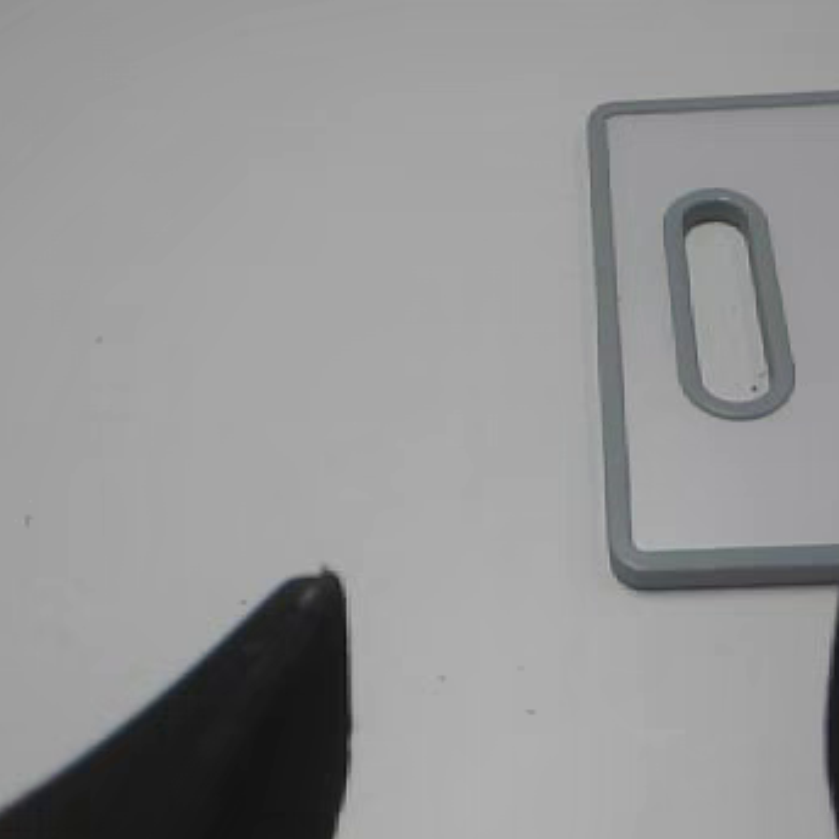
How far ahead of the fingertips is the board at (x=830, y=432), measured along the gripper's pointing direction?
Approximately 263 mm

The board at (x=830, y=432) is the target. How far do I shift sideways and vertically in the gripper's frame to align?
Right by 84 mm and down by 94 mm

